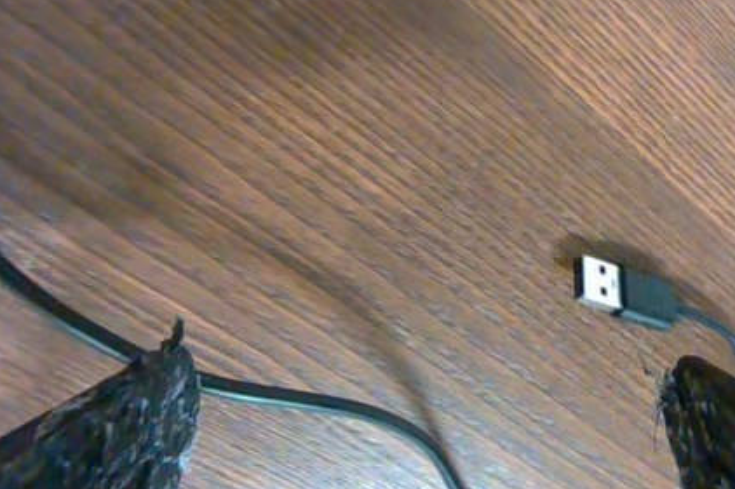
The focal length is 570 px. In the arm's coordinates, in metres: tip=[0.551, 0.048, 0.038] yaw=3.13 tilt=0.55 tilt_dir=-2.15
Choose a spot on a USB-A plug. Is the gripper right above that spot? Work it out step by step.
USB-A plug: at (619, 291)
Going straight down, the gripper lands at: (380, 318)
Gap right in the picture ≈ 0.064 m
Gap up in the picture ≈ 0.005 m
Picture right, in the arm's axes = (cos(yaw), sin(yaw)) = (cos(3.13), sin(3.13)) = (-1.000, 0.012)
Picture up, in the arm's axes = (-sin(yaw), cos(yaw)) = (-0.012, -1.000)
Move = gap right × picture right + gap up × picture up = 0.064 × (-1.000, 0.012) + 0.005 × (-0.012, -1.000) = (-0.064, -0.004) m
New position = tip + move = (0.551, 0.048) + (-0.064, -0.004) = (0.487, 0.044) m
Length of the move = √((-0.064)² + (-0.004)²) = 0.064 m
Lined up (within 0.02 m)? 0.064 ≥ 0.02, so no
